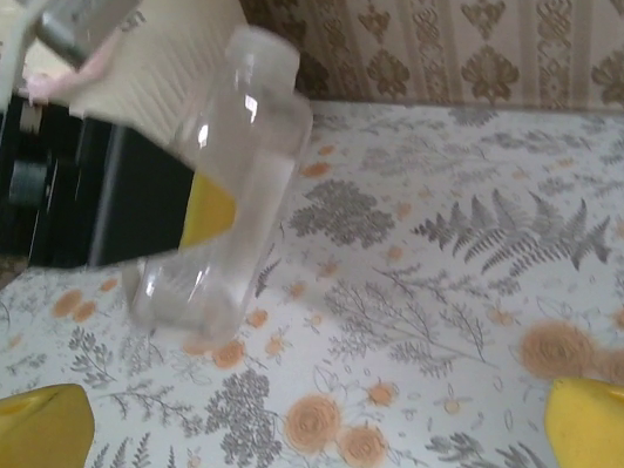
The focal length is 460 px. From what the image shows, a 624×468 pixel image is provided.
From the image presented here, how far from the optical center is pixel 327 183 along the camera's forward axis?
52.5 centimetres

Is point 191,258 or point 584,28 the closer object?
point 191,258

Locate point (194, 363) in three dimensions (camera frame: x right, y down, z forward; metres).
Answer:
(-0.103, 0.113, 0.403)

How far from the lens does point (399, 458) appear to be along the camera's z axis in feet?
0.947

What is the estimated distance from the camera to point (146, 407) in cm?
38.6

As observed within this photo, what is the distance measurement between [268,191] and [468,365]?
18.7 centimetres

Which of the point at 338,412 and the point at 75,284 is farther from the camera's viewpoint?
the point at 75,284

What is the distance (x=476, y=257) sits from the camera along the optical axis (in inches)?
14.89

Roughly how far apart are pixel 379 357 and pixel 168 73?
32.0cm

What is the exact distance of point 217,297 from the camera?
238 mm

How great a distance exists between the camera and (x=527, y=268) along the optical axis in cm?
35.4

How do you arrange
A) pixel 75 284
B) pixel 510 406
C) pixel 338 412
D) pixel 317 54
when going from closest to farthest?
pixel 510 406
pixel 338 412
pixel 75 284
pixel 317 54

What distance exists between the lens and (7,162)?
0.548 feet

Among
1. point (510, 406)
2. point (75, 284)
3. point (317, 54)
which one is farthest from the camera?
point (317, 54)

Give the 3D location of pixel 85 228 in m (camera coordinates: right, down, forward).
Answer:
(-0.088, -0.002, 0.177)

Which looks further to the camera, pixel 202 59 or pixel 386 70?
pixel 386 70

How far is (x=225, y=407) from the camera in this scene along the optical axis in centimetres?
35.9

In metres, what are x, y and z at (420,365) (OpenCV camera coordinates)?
(0.078, 0.094, 0.328)

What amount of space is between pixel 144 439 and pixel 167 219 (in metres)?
0.255

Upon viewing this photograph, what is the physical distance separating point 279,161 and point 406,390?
7.23 inches

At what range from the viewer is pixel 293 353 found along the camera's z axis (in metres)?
0.374

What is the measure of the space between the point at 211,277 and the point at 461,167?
0.322 m

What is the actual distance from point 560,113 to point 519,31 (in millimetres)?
97
